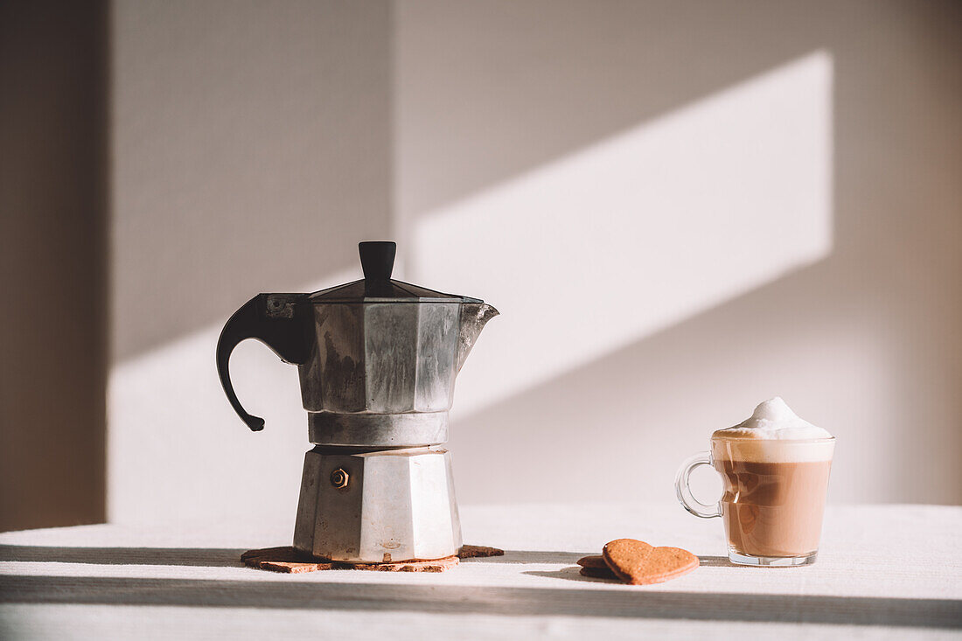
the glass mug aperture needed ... 79 mm.
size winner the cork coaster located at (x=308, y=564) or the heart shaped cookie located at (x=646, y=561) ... The cork coaster.
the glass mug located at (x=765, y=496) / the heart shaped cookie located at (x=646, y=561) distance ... 74 mm.
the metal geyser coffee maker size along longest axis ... 171 mm.
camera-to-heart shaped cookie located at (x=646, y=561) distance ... 738 mm.
